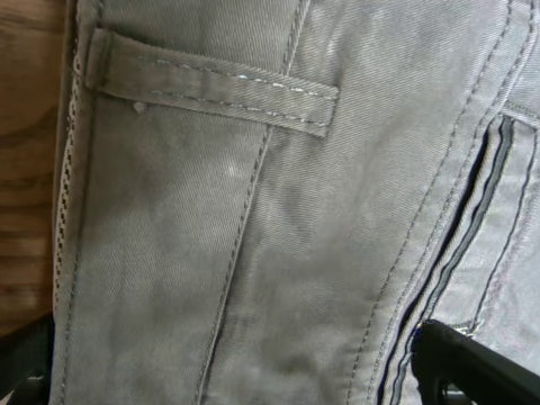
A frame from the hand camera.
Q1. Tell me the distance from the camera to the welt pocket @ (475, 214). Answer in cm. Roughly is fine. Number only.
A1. 14

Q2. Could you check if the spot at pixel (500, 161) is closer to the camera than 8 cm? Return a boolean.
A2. false

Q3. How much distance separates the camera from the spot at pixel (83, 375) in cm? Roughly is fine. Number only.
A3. 10

